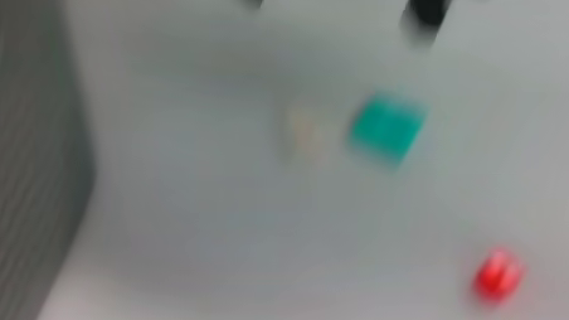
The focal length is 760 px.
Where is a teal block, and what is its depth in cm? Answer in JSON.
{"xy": [387, 126], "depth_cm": 39.0}
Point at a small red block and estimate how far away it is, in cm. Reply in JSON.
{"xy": [499, 275], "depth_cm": 33.4}
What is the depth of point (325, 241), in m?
0.35
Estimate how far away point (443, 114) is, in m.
0.40
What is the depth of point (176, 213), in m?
0.36
